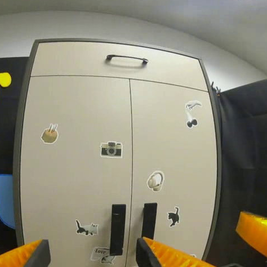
Q1. What distance is the black cat at (174, 216) from the camera at? (in centimetres) Answer in JSON.
A1. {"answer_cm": 40.3}

Q2. What depth would a depth sensor at the camera report for the curved handle at (126, 58)? (in centimetres) Answer in JSON.
A2. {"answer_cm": 48.7}

Q3. Estimate the true distance between the black cat at (174, 216) and the curved handle at (126, 58). (in centimetres) Answer in JSON.
A3. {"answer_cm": 50.1}

Q4. From this vantage point, how far off is the spot at (45, 97)? (in centimetres) Answer in JSON.
A4. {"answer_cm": 39.0}

Q5. The shoe cabinet at (118, 177) — depth? (in centimetres) Answer in JSON.
A5. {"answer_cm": 38.9}

Q6. Would you say the spot at (126, 217) is behind the spot at (213, 183), depth-wise, from the camera's view? Answer in JSON.
A6. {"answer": false}

Q7. Need depth of the spot at (177, 87) from the camera. (in centimetres) Answer in JSON.
A7. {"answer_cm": 50.1}

Q8. From the shoe cabinet at (118, 177), how far is the spot at (140, 164)? (in centimetres) Answer in JSON.
A8. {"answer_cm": 6.0}

